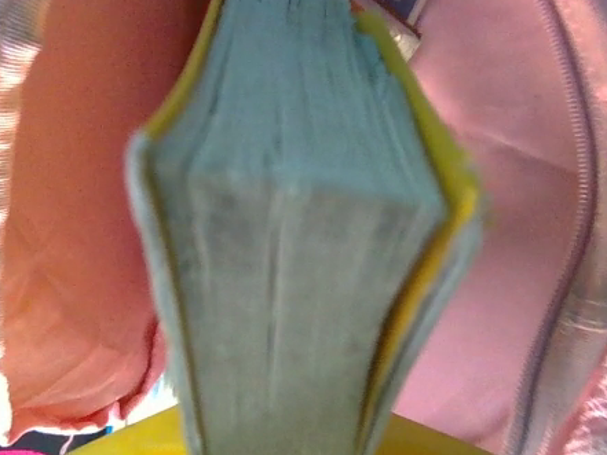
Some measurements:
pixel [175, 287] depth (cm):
5
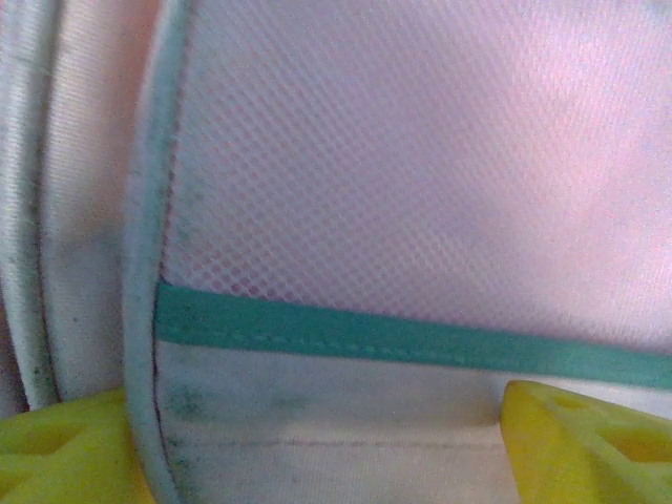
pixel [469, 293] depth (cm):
9
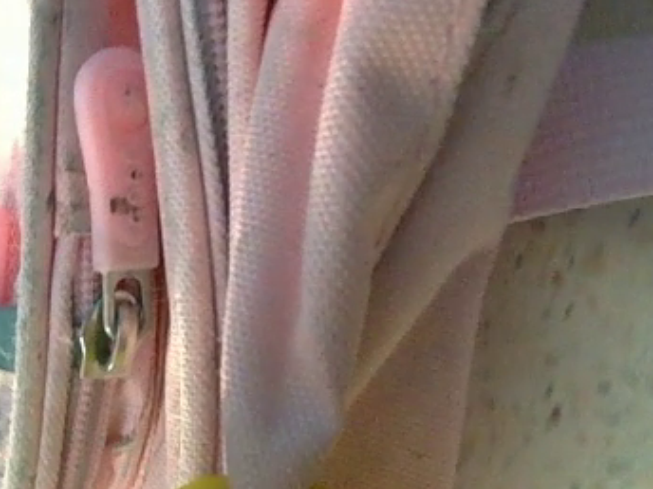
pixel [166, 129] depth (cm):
11
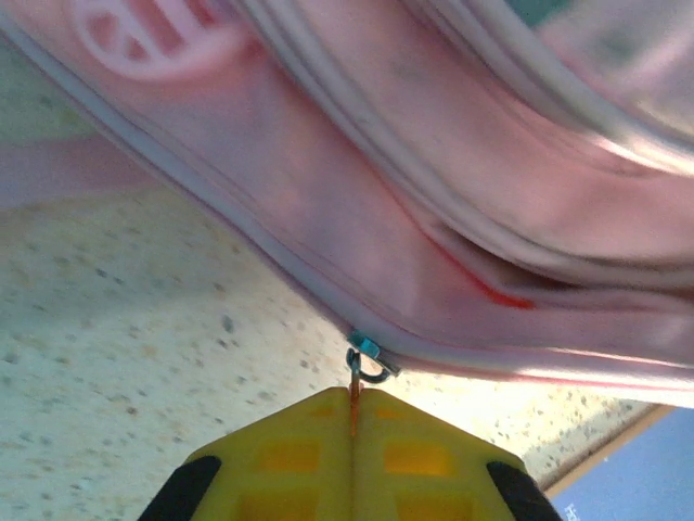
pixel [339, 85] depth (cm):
9
